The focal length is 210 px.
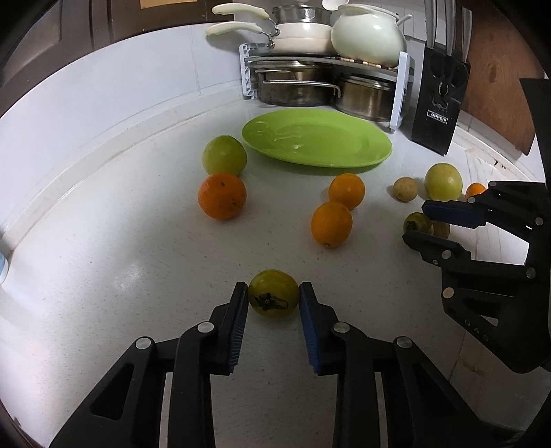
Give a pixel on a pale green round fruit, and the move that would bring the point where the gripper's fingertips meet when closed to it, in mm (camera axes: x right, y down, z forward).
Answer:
(225,156), offset (-47, -111, 66)

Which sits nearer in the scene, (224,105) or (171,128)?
(171,128)

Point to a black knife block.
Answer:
(439, 103)

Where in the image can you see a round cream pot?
(368, 36)

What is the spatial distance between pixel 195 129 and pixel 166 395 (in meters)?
0.42

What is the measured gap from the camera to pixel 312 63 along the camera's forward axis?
1.109 feet

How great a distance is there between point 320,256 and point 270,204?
72 millimetres

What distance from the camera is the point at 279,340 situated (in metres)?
0.12

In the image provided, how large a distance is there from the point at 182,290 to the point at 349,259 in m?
0.13

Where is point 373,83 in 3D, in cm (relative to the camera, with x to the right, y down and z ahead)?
(20.1, -29.9, 30.7)

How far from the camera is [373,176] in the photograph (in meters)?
0.23

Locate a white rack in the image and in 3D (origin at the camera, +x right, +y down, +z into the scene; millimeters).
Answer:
(399, 93), at (218, -240, 255)

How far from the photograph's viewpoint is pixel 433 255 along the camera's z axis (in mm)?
107

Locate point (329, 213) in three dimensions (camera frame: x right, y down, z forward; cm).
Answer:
(4.0, -1.5, 14.7)

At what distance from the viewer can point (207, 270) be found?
15.1cm

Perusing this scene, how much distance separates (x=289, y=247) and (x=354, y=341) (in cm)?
10.3

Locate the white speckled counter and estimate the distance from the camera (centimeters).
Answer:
[138, 262], 15.6 centimeters

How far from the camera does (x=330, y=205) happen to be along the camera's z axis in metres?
0.15

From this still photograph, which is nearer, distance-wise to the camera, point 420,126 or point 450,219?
point 450,219

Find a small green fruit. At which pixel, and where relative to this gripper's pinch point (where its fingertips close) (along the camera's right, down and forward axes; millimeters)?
[274, 293], offset (1, -4, -25)

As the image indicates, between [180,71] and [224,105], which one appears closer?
[180,71]

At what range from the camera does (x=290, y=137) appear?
290 millimetres

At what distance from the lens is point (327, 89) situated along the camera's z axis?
405 mm
